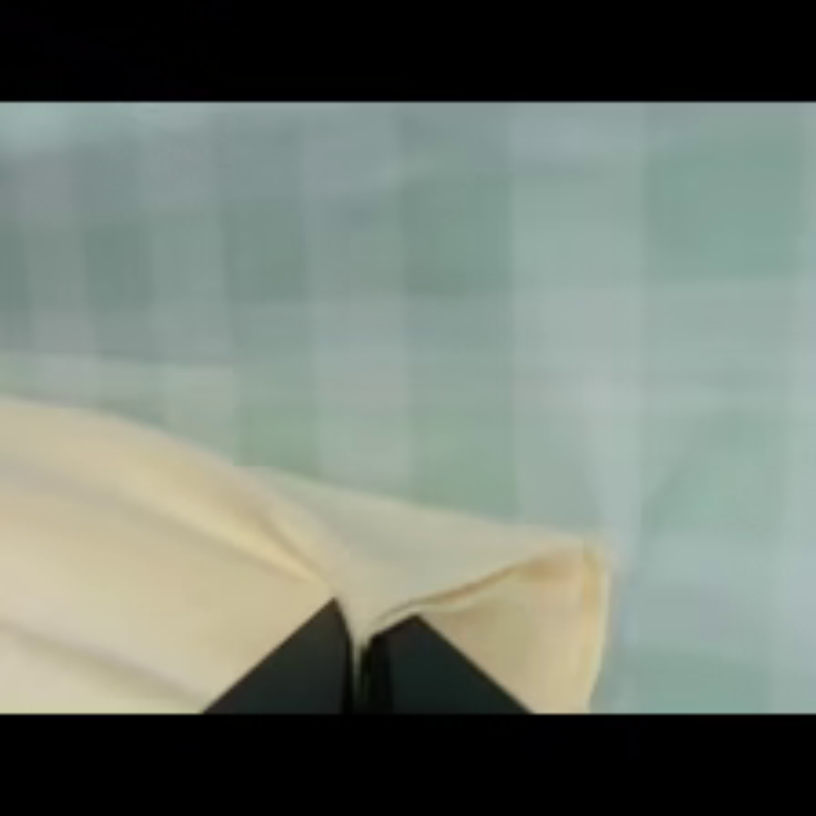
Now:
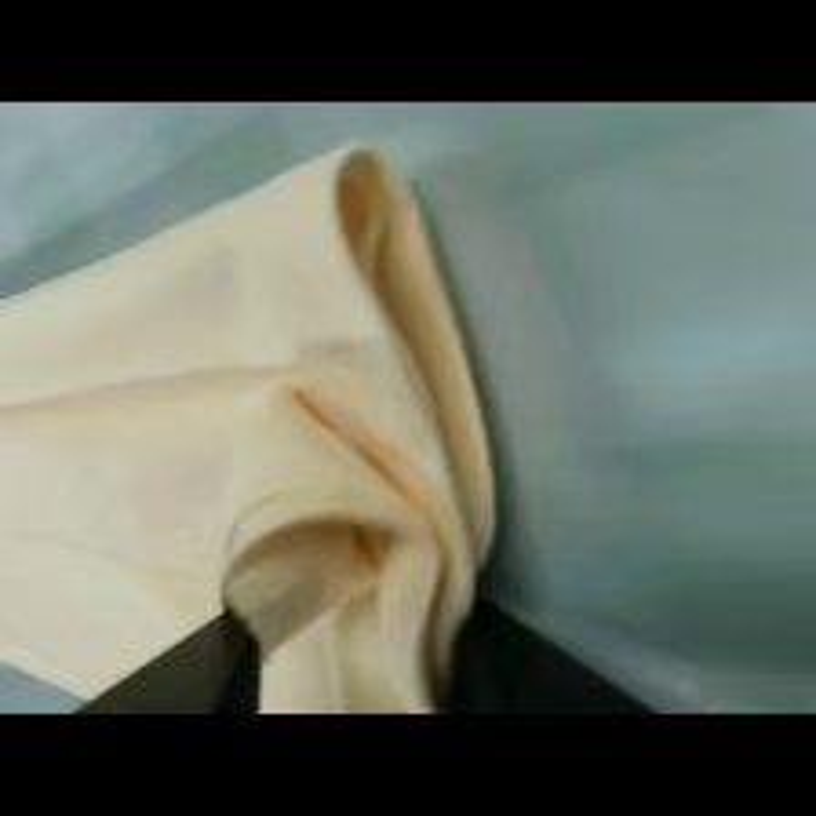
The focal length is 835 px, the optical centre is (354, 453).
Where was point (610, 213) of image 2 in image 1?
[669, 546]
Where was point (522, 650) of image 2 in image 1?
on the gripper
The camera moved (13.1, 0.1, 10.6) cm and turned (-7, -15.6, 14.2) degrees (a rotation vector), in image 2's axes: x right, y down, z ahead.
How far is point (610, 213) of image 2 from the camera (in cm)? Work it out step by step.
In image 1: (669, 546)
Lens distortion: small
Without the rotation = (669, 546) rotated by (7, 15.6, -14.2) degrees = (967, 327)
Parallax in x = 967 - 610 = 357 px
Pixels from centre = 967 - 354 = 613 px
Depth = (focal length · move right - pixels from centre · move ahead) / parallax = (835 · 13.1 - 613 · 10.6) / 357 = (10938.5 - 6497.8) / 357 = 4440.7 / 357 = 12.4 cm
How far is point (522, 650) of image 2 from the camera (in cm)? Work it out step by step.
In image 1: it moves with the camera, so can't triangulate
Estimated depth ≈ 15.7 cm
